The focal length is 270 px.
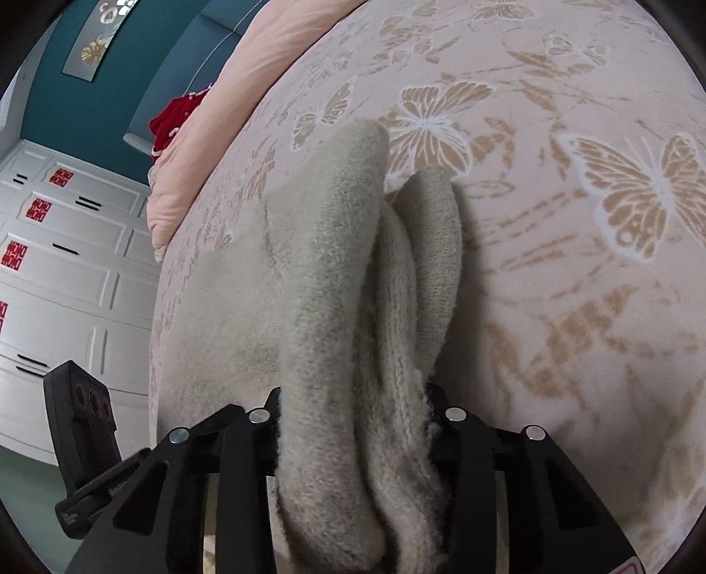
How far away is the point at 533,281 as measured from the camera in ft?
0.36

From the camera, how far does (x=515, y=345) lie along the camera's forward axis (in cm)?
10.8

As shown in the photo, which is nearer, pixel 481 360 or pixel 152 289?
pixel 481 360

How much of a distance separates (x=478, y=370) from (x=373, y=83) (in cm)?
32.9

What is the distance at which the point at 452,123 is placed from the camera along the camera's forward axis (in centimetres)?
16.6

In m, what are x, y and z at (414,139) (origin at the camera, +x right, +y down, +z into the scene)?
(0.047, -0.124, 0.187)

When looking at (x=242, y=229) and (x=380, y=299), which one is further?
(x=242, y=229)

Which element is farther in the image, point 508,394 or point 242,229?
point 242,229

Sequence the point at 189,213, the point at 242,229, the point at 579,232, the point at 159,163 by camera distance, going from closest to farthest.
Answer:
the point at 579,232
the point at 242,229
the point at 189,213
the point at 159,163

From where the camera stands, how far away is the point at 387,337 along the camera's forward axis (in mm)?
99

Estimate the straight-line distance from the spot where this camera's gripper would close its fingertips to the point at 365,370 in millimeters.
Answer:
37

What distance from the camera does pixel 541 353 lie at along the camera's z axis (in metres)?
0.10

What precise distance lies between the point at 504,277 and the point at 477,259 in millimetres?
18

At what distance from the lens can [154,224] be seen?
90.5 centimetres

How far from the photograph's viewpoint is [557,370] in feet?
0.30

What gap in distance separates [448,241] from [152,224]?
49.08 inches

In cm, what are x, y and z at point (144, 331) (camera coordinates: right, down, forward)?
(-125.4, 20.6, 126.4)

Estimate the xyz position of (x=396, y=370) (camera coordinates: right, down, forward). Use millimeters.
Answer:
(14, 25, 92)

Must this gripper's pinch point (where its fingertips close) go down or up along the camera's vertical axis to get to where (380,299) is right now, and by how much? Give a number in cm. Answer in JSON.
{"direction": "up", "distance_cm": 3.6}

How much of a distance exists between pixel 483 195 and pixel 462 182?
0.74 inches

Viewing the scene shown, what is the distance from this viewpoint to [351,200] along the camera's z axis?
0.10 m

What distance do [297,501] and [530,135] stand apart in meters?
0.21

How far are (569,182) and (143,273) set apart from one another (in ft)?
6.61

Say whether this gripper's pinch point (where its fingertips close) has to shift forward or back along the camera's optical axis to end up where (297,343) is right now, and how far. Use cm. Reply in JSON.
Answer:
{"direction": "back", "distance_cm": 4.5}

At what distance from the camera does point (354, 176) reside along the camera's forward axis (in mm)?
108

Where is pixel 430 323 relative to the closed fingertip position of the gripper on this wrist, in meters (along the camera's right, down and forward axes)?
(0.032, -0.025, -0.013)

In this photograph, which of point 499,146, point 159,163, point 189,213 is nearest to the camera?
point 499,146
